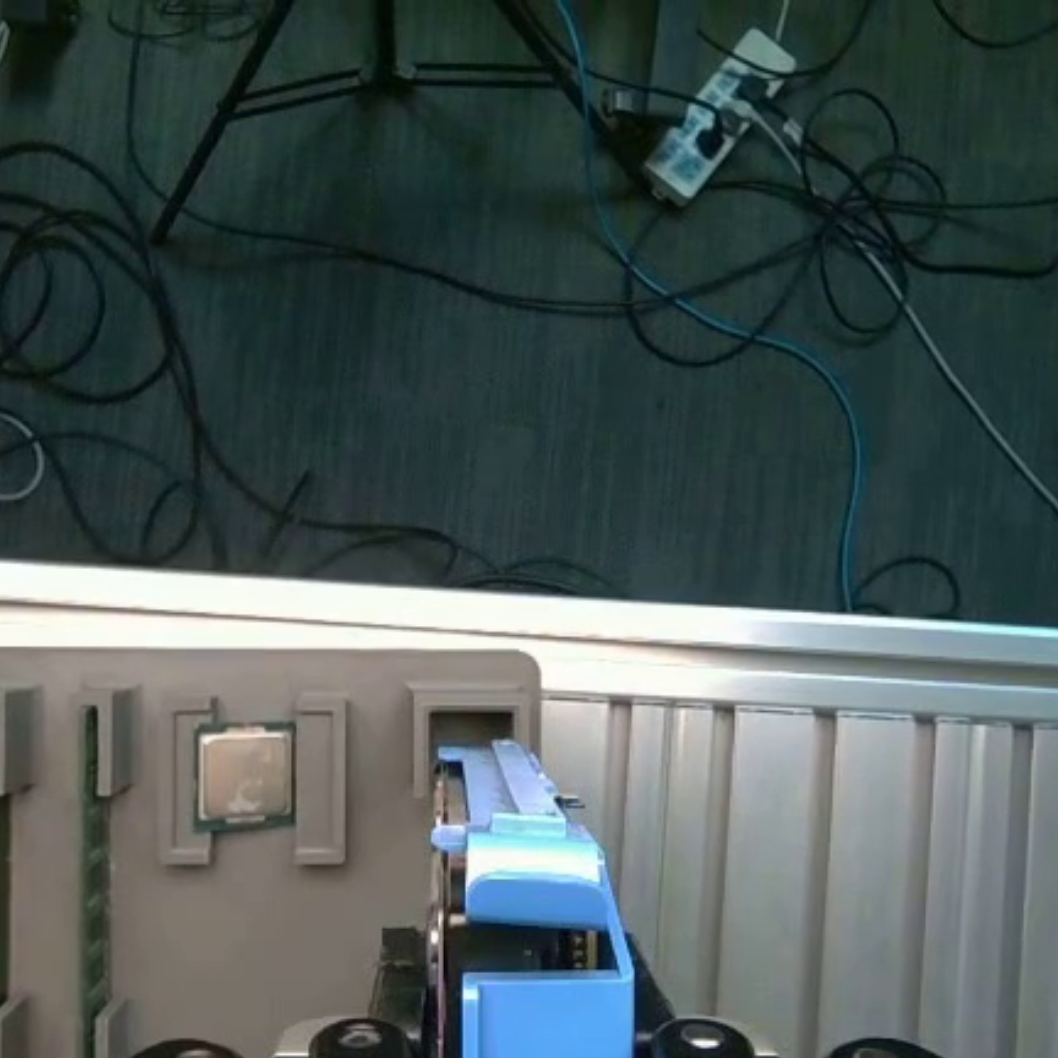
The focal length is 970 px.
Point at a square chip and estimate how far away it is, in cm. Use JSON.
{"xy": [243, 775], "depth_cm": 34.4}
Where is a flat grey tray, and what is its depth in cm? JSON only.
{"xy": [375, 699], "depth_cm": 35.5}
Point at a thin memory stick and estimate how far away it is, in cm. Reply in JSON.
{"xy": [96, 909], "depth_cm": 33.4}
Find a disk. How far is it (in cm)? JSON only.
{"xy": [535, 958], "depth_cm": 13.0}
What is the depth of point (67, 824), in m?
0.348
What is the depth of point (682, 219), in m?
1.238
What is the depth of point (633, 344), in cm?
123.2
